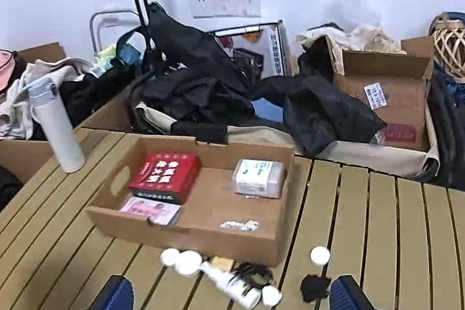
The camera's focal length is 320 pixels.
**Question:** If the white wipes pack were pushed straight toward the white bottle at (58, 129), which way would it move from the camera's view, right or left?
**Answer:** left

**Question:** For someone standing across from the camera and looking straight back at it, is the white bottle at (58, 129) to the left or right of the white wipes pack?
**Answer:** right

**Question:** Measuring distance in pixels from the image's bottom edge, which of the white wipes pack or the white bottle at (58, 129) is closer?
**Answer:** the white wipes pack

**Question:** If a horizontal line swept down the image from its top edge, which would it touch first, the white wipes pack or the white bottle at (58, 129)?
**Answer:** the white bottle

